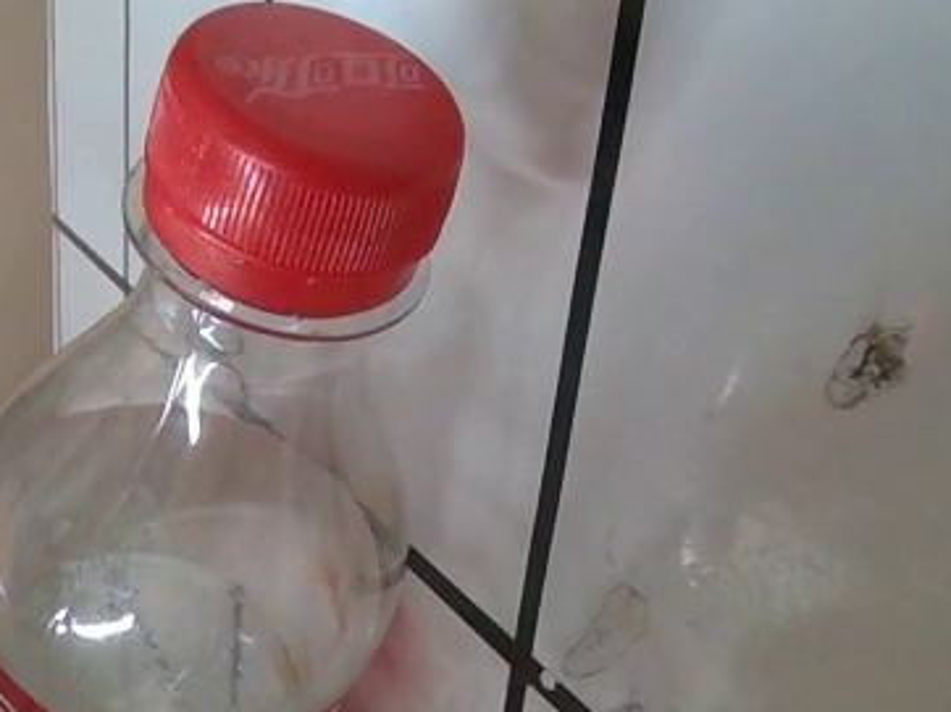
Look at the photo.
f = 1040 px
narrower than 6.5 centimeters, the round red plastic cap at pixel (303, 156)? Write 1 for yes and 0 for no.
1
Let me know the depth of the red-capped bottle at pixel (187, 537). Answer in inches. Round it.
The camera is 5 inches from the red-capped bottle at pixel (187, 537).
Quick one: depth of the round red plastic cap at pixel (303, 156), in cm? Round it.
I'd estimate 9 centimeters.
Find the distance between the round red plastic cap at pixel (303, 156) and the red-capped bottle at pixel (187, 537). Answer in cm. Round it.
The distance is about 5 centimeters.
